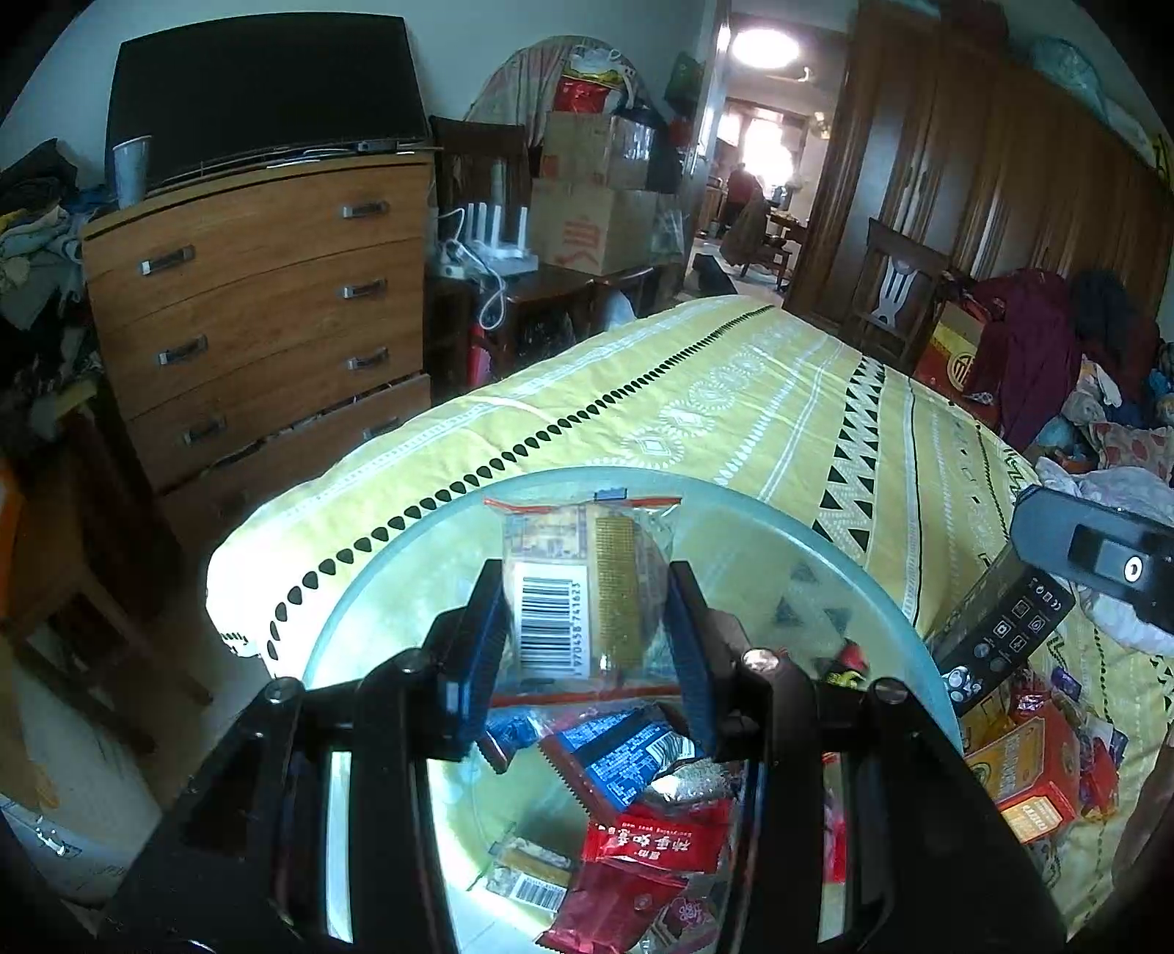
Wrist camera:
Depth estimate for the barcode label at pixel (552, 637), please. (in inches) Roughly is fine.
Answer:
~4 inches
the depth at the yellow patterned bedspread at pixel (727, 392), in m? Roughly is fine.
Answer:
~0.67 meters
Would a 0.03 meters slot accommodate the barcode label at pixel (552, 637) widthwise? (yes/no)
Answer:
yes
